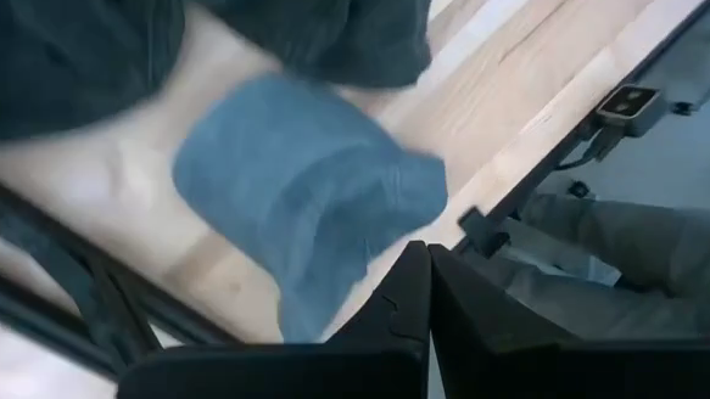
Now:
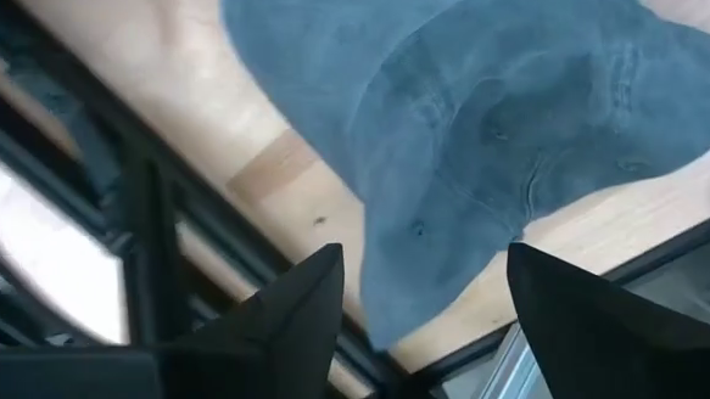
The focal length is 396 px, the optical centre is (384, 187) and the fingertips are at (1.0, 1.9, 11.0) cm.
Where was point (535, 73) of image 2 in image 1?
[354, 188]
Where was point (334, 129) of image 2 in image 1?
[250, 229]
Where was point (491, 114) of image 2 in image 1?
[337, 211]
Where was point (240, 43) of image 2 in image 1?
[185, 188]
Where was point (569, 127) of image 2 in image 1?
[376, 209]
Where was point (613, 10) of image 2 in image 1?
[386, 152]
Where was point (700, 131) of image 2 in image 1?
[436, 203]
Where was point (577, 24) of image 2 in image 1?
[372, 163]
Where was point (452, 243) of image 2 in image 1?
[330, 282]
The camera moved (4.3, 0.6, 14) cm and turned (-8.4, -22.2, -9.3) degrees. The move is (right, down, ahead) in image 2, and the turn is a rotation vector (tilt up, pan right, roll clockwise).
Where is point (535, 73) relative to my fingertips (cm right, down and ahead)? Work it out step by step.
Match in image 1: (354, 188)
Lens distortion: small
Corrected for the turn = (354, 188) rotated by (8.4, 22.2, 9.3) degrees = (517, 136)
Parallax in y = 136 − 73 = 63 px
Pixels from centre = 136 − 187 = -51 px
Depth = (focal length × move down − pixels from centre × move ahead) ÷ parallax = (396 × 0.6 − (-51) × 14) ÷ 63 = (237.6 − (-714)) ÷ 63 = 951.6 ÷ 63 = 15.1 cm
Right of the camera = (x − centre x) × depth ÷ focal length = (535 − 384) × 15.1 ÷ 396 = 5.8 cm
Down from the camera = (y − centre y) × depth ÷ focal length = (73 − 187) × 15.1 ÷ 396 = -4.3 cm
Offset = (right, down, depth) − fingertips = (5.8, -4.3, 15.1) − (1.0, 1.9, 11.0) = (4.8, -6.2, 4.1) cm
Between the fingers? no
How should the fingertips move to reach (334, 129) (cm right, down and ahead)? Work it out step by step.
Match in image 1: (250, 229)
Lens distortion: small
Corrected for the turn = (250, 229) rotated by (8.4, 22.2, 9.3) degrees = (408, 161)
Parallax in x = 408 − 334 = 74 px
Pixels from centre = 408 − 384 = 24 px
Depth = (focal length × move right − pixels from centre × move ahead) ÷ parallax = (396 × 4.3 − 24 × 14) ÷ 74 = (1702.8 − 336) ÷ 74 = 1366.8 ÷ 74 = 18.5 cm
Right of the camera = (x − centre x) × depth ÷ focal length = (334 − 384) × 18.5 ÷ 396 = -2.3 cm
Down from the camera = (y − centre y) × depth ÷ focal length = (129 − 187) × 18.5 ÷ 396 = -2.7 cm
Offset = (right, down, depth) − fingertips = (-2.3, -2.7, 18.5) − (1.0, 1.9, 11.0) = (-3.3, -4.6, 7.5) cm
Between the fingers? no
